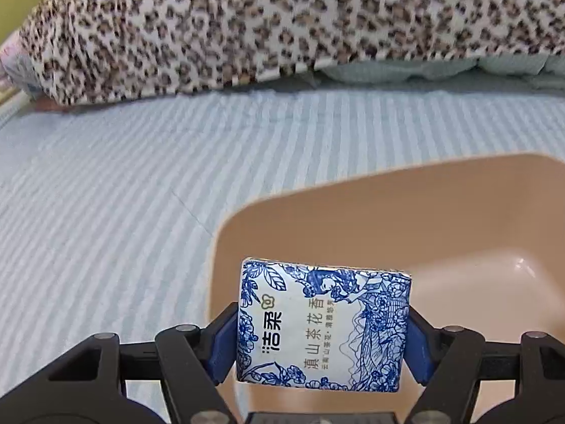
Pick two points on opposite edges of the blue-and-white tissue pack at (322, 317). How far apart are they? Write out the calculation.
Actual span ≈ 4.2 cm
Endpoints: (315, 390), (327, 267)
Apparent span = √((327 − 315)² + (390 − 267)²) = 124 px
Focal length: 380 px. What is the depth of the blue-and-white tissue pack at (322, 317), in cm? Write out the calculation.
Depth = focal length × actual span ÷ apparent span = 380 × 4.2 ÷ 124 = 12.9 cm
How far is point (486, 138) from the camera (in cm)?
51.5
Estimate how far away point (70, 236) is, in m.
0.390
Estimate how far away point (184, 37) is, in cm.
57.7
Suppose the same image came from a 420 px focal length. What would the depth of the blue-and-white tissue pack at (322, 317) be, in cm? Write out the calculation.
Depth = focal length × actual span ÷ apparent span = 420 × 4.2 ÷ 124 = 14.2 cm
